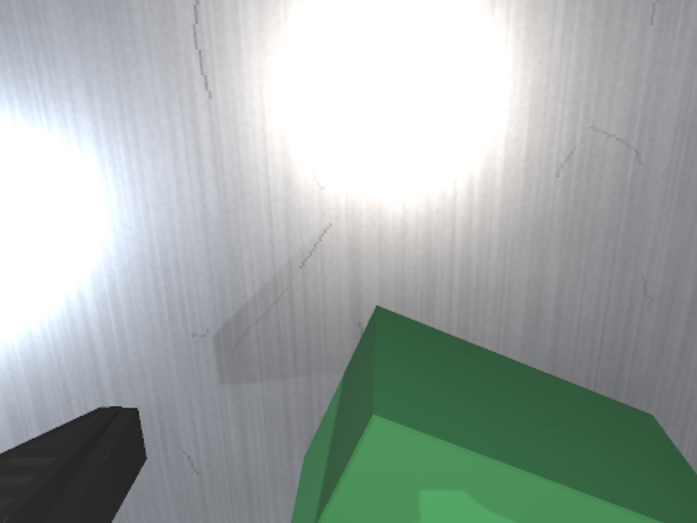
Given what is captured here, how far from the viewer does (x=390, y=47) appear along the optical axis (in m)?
0.071

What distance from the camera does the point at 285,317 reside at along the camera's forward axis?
0.285 ft

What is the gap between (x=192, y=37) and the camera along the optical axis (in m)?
0.073

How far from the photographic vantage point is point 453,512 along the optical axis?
63 millimetres

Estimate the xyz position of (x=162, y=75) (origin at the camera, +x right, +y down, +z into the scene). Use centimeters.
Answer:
(-2.5, -2.6, 7.5)

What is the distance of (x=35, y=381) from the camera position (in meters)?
0.094

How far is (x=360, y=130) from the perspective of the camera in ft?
0.248

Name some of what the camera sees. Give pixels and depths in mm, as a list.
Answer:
- block [496, 501]: 62 mm

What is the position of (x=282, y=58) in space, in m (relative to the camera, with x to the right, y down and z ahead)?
(-0.009, -0.028, 0.073)

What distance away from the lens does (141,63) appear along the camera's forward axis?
7.4cm

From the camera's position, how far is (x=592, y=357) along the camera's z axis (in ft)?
0.283
